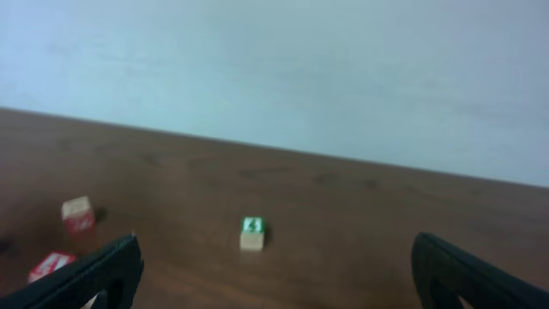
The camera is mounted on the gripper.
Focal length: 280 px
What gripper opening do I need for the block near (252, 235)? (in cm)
Something like 2.9cm.
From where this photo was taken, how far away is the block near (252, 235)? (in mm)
Its depth is about 366mm.
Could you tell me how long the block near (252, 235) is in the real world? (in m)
It measures roughly 0.043m.
